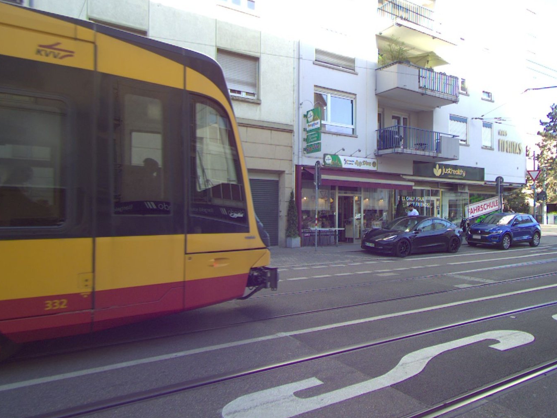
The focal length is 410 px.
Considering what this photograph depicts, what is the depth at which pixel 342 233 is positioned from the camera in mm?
19703

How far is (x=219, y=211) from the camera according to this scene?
15.9 ft

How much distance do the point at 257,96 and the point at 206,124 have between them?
0.86 metres

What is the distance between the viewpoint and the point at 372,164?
1871cm

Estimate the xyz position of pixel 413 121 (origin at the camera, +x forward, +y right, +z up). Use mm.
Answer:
(21668, 7406, 4610)

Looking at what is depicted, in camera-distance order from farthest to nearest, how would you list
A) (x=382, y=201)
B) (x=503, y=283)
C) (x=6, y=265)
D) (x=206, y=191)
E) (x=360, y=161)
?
(x=382, y=201), (x=360, y=161), (x=503, y=283), (x=206, y=191), (x=6, y=265)

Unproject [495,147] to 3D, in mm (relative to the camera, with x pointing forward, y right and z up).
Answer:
(23614, 13154, 3563)

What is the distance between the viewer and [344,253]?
14.1 meters

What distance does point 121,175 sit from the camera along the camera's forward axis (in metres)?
4.23

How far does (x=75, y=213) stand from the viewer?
4058 mm

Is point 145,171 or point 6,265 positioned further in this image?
point 145,171

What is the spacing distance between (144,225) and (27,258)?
104 cm

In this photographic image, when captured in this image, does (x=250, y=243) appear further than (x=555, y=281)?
No

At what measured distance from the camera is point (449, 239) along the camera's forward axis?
52.5 feet

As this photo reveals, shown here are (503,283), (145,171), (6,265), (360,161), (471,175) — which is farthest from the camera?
(471,175)

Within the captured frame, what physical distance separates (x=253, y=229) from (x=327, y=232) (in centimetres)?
1315

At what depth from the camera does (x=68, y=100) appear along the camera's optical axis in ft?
13.1

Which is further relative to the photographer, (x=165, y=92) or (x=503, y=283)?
(x=503, y=283)

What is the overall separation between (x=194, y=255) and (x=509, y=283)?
6368 millimetres

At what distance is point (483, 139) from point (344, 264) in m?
16.5

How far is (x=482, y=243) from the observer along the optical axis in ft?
58.5

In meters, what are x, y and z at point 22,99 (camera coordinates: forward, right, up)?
(3.90, -2.33, 0.97)

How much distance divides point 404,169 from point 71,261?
59.0ft
